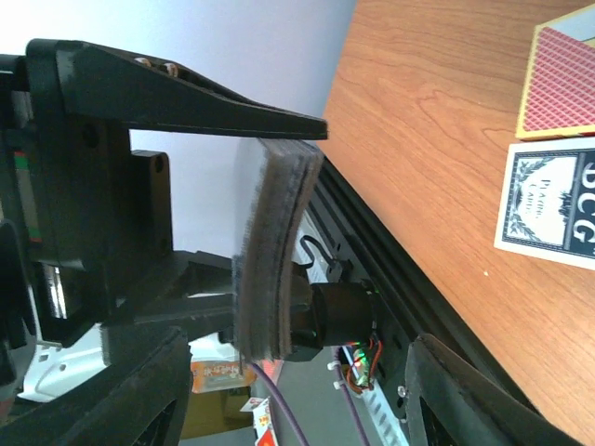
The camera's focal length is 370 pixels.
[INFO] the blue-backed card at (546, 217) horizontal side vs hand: right
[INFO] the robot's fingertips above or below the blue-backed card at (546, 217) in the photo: below
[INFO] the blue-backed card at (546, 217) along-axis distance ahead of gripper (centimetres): 10.7
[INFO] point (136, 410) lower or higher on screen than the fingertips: lower
